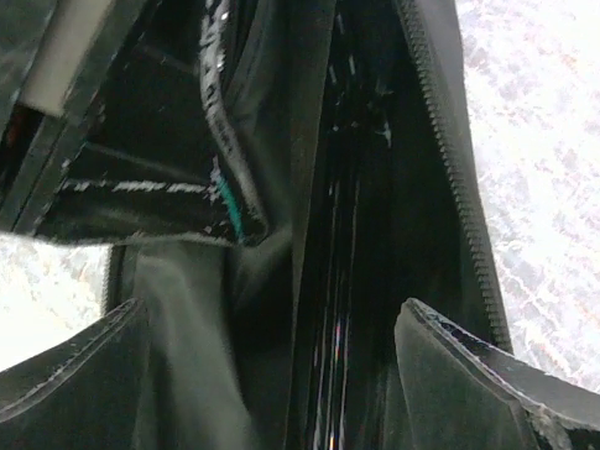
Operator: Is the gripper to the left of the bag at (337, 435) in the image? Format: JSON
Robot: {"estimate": true}
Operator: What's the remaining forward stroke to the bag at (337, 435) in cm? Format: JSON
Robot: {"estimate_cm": 1.4}
